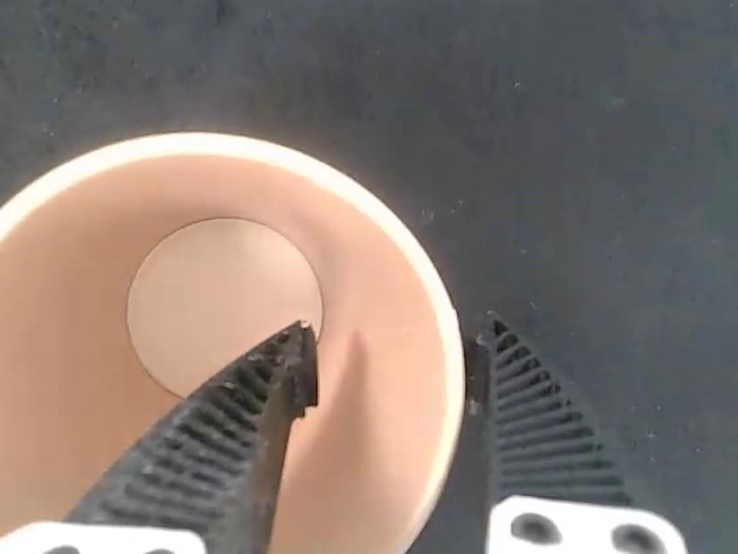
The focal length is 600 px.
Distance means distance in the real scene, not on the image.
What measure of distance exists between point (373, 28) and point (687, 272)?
136 mm

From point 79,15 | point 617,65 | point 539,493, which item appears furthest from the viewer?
point 617,65

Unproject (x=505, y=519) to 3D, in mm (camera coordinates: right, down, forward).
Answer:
(18, 31, 79)

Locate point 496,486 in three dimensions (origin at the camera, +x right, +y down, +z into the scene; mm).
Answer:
(18, 30, 88)

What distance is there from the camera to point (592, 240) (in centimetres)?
20.3

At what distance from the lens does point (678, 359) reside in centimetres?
21.5

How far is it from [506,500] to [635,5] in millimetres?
177

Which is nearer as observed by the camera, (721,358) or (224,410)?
(224,410)

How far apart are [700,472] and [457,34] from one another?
178 millimetres

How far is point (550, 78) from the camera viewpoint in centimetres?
19.3

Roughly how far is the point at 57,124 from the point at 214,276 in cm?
6.2

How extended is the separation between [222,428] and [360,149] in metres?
0.110

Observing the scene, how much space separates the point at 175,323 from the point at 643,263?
0.156 metres

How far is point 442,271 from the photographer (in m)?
0.196

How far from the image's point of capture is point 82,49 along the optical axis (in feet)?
0.558

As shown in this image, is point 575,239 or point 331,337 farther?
point 575,239

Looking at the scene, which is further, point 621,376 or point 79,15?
point 621,376

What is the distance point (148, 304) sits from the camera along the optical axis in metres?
0.179

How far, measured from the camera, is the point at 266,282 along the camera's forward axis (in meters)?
0.185

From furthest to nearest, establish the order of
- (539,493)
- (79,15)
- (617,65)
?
(617,65) → (79,15) → (539,493)

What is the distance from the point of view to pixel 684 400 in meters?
0.217

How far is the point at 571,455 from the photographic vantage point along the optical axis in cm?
9.1

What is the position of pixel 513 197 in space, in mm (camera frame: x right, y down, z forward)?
(47, -26, 197)
